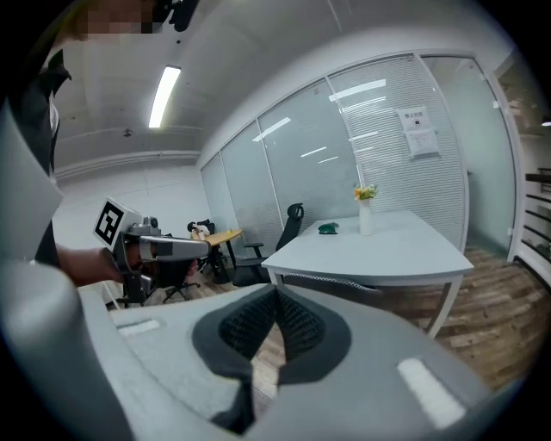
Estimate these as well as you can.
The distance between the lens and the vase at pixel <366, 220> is 0.73 m.
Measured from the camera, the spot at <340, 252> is 0.65 m away.
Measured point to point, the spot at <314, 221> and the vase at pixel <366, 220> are 0.85 m apart.
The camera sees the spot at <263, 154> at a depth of 1.75 m.
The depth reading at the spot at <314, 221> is 1.57 m.
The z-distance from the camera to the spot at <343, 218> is 1.31 m.
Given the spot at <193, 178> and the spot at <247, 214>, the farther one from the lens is the spot at <193, 178>.
